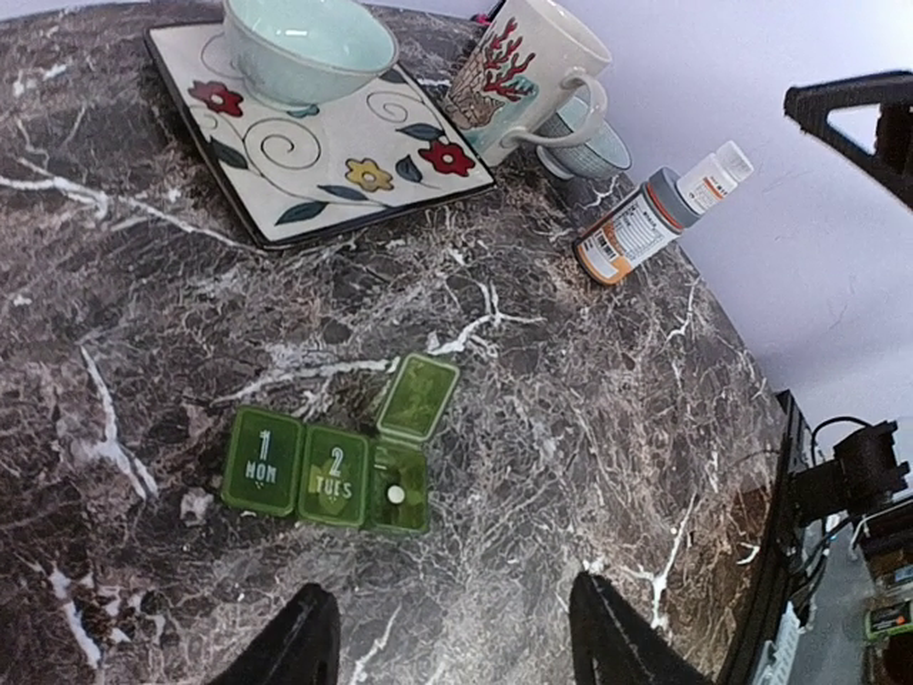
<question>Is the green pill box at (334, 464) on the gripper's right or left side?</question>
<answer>left</answer>
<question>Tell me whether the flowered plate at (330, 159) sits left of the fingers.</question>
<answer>yes</answer>
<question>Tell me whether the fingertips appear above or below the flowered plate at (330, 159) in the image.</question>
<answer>below</answer>
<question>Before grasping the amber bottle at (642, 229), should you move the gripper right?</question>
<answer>yes</answer>
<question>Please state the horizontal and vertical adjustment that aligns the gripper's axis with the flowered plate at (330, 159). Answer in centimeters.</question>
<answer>left by 7.6 cm; up by 7.7 cm</answer>
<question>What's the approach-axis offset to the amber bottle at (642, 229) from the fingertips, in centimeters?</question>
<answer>30.1 cm</answer>
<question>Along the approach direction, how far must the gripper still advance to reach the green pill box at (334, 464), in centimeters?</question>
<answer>9.0 cm</answer>
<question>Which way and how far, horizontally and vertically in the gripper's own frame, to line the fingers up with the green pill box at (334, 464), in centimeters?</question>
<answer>left by 4.7 cm; down by 3.3 cm</answer>
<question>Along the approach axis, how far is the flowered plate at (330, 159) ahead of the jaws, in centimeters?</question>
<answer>24.8 cm</answer>
